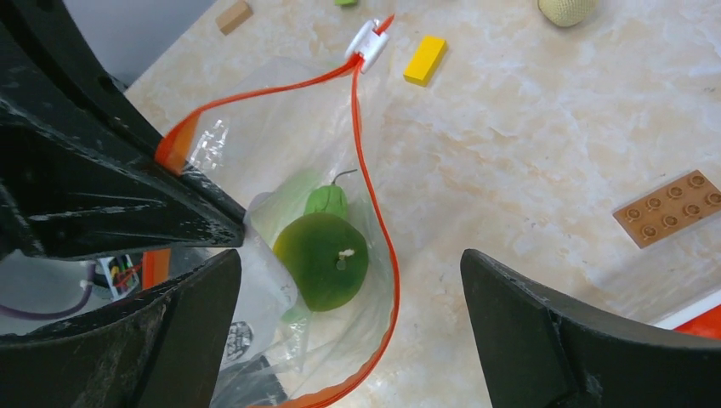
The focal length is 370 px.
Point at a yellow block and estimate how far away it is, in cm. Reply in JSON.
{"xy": [431, 50], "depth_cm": 37.6}
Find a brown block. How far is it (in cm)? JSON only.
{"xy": [684, 201], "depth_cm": 26.8}
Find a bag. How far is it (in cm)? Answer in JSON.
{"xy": [271, 140], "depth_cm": 42.5}
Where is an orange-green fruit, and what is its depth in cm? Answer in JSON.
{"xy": [321, 246], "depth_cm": 28.2}
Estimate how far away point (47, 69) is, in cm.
12.9
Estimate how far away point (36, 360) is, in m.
0.053
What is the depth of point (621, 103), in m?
0.311
